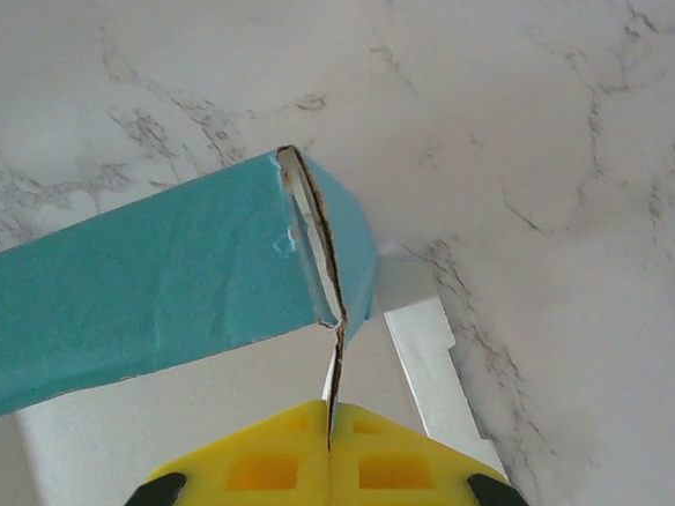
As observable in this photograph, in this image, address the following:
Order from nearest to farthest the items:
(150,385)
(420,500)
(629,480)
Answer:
1. (420,500)
2. (629,480)
3. (150,385)

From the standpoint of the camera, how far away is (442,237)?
0.636ft

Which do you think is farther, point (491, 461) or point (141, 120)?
point (141, 120)

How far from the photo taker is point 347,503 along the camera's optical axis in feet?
0.188

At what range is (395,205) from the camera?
0.197 m

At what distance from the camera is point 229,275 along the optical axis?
67mm

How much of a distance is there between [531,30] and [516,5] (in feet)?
0.042

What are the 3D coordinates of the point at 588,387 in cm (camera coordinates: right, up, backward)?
(10.1, -5.4, -18.3)

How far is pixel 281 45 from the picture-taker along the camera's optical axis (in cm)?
20.7

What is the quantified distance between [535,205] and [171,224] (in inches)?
6.32

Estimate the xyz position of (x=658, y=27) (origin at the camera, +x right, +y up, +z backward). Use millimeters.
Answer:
(129, 91, -185)

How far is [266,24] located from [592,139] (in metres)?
0.151

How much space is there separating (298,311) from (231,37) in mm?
189

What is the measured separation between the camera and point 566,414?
184mm

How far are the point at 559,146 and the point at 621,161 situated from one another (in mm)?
24

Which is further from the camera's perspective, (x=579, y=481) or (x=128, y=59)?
(x=128, y=59)

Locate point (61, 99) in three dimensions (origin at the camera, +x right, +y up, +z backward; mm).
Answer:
(-138, 77, -222)

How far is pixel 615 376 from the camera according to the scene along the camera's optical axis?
7.17 inches

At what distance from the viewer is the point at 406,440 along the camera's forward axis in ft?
0.242

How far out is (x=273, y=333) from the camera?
0.063m

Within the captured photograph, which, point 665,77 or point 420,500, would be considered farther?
point 665,77

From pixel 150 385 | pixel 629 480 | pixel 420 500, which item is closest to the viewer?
pixel 420 500

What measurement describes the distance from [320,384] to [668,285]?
0.146m
